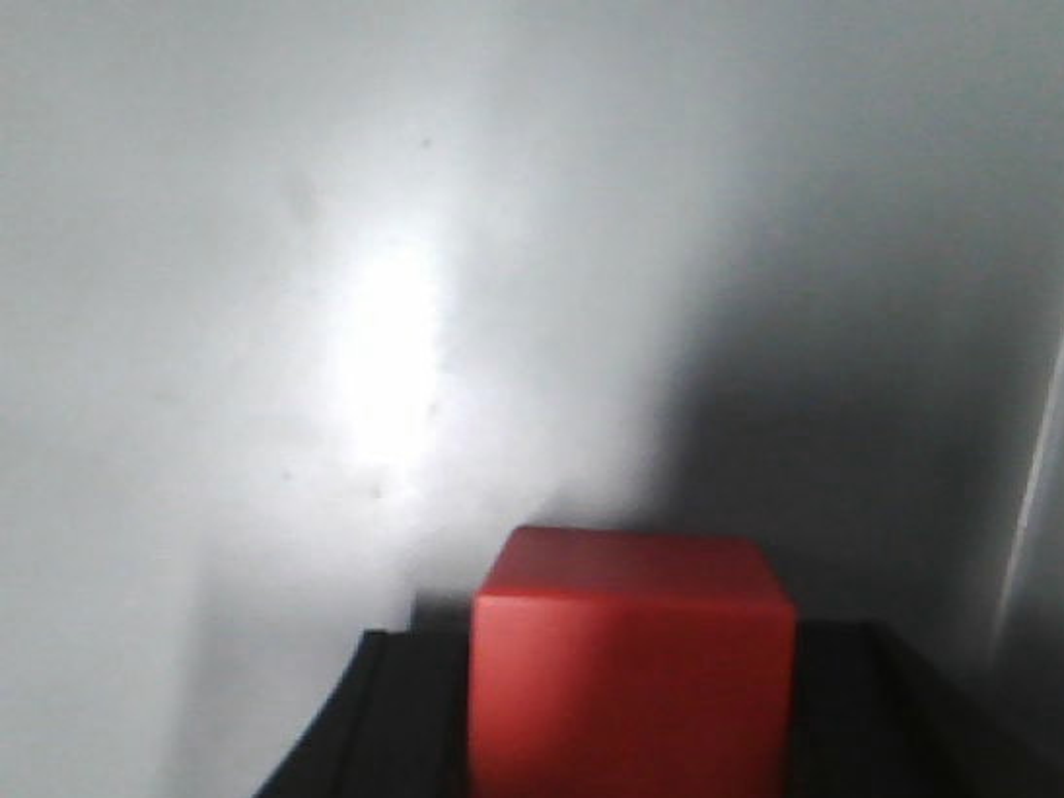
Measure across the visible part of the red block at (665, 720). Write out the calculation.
Physical size ≈ 3.4 cm
Endpoints: (470, 711), (785, 727)
Size in the image = √((785 - 470)² + (727 - 711)²) = 315 px
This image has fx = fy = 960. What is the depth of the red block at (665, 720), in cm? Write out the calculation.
Distance from the camera = focal length · physical size / size in the image = 960 · 3.4 / 315 = 10.4 cm
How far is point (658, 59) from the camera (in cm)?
13.6
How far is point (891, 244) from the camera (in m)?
0.139
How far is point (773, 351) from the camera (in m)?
0.139
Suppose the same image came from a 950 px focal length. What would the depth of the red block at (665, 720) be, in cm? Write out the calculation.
Distance from the camera = focal length · physical size / size in the image = 950 · 3.4 / 315 = 10.3 cm
